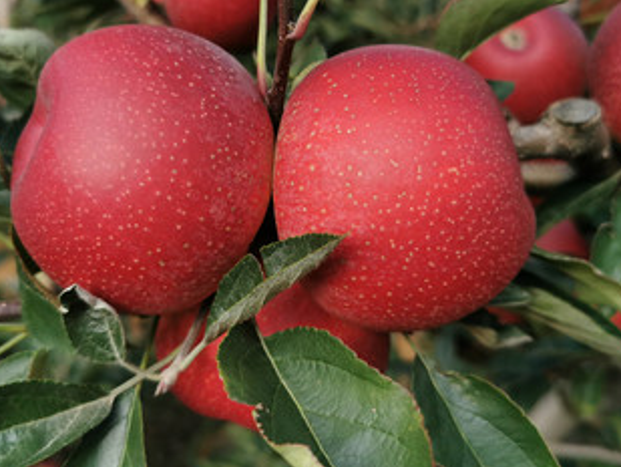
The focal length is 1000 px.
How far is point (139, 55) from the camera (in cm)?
27.2
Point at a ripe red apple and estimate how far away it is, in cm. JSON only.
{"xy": [143, 168], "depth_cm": 26.1}
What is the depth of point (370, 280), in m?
0.27
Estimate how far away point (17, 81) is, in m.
0.36
